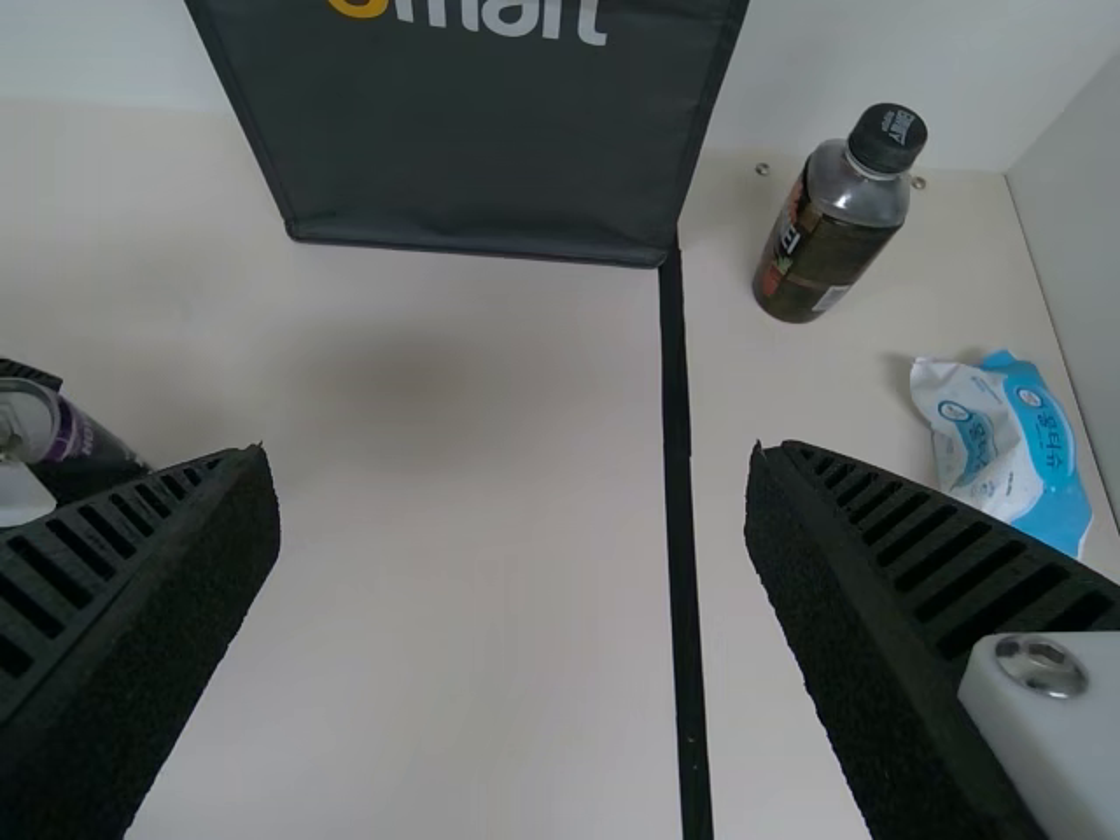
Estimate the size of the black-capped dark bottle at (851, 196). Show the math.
True span ≈ 16.6 cm
Edges: (787, 321), (899, 105)
Span in pixels = √((899 − 787)² + (321 − 105)²) = 243 px
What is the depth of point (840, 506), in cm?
9.5
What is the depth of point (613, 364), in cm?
50.0
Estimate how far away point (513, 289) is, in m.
0.521
